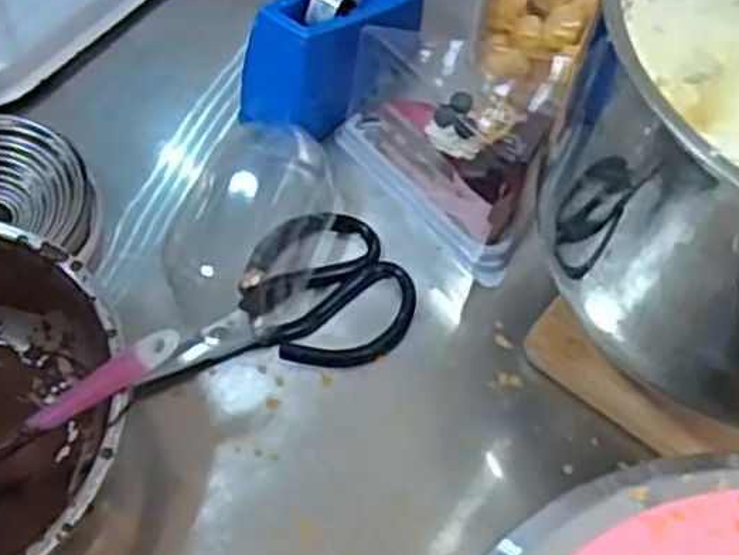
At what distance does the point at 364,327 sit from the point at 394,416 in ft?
0.185

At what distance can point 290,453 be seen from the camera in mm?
503

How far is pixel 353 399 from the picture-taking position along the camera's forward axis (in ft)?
1.708

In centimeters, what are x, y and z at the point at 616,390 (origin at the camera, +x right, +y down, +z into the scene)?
(13.2, 6.1, 52.2)

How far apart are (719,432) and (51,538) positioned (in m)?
0.339

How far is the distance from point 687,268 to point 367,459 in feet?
0.624

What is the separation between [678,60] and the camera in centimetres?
52.5

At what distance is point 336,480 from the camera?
493mm

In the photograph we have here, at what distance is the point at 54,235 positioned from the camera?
53.0 cm

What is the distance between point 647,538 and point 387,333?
213 millimetres

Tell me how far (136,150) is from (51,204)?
19.2 cm

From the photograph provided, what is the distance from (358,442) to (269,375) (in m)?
0.064

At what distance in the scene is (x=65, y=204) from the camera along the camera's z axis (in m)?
0.537

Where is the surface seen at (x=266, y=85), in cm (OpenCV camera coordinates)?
(-6.8, -12.5, 58.1)

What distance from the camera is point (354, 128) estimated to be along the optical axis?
0.609 metres

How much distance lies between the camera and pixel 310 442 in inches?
19.95

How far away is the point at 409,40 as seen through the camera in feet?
2.084

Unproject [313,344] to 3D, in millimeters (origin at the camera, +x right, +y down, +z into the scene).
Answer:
(-35, 40, 536)
